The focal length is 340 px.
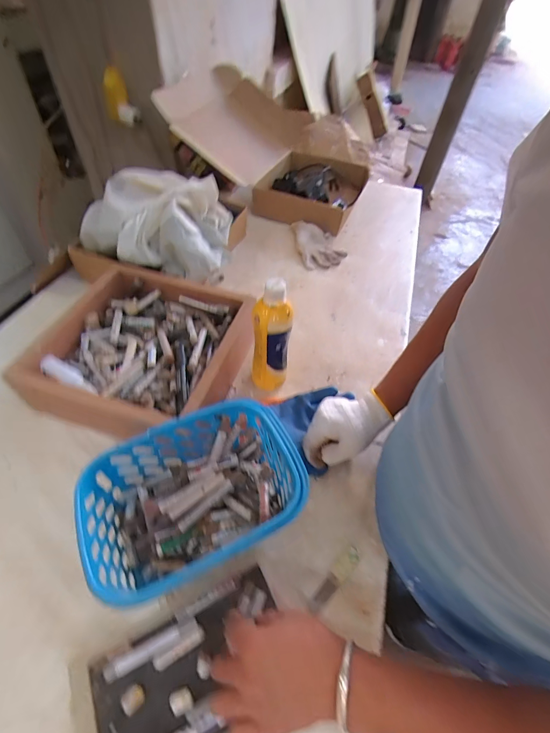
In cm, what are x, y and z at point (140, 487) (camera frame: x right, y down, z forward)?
(-17.6, 15.9, 44.4)

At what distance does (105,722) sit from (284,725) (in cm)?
19.6

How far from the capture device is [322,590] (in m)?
0.428

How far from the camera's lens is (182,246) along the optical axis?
65.1cm

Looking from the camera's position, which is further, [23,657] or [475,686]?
[23,657]

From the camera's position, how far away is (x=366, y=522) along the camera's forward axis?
1.596 feet

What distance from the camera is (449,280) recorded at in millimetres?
2070

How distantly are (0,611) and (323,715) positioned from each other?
386mm

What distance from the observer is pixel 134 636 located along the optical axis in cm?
38.8

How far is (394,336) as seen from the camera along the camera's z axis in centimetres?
71.9

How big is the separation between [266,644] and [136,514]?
0.746ft

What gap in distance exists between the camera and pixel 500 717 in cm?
27.1

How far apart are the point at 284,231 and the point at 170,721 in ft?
3.086

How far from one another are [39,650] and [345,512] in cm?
40.2

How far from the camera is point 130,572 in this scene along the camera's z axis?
0.412 m

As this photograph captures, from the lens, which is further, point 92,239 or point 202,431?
point 92,239

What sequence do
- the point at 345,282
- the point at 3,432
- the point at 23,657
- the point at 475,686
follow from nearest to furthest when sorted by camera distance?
the point at 475,686
the point at 23,657
the point at 3,432
the point at 345,282

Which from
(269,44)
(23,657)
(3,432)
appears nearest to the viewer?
(23,657)

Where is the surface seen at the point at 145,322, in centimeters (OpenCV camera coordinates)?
(-23.3, -7.9, 61.0)

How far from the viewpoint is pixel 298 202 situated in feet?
2.970

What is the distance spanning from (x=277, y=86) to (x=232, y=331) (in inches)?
98.96

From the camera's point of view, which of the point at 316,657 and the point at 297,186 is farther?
the point at 297,186

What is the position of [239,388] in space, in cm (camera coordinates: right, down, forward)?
(-6.6, 4.0, 63.0)
